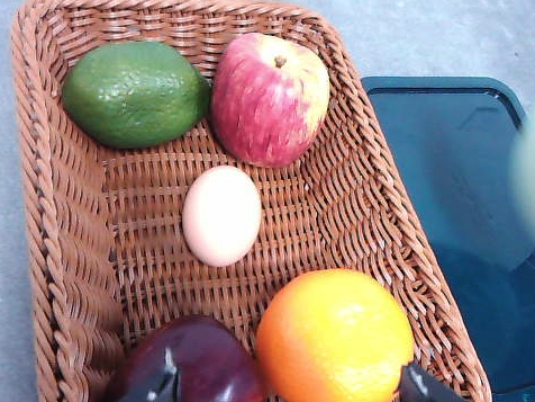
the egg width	1.7 in.
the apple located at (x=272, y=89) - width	2.6 in.
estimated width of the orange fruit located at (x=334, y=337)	2.9 in.
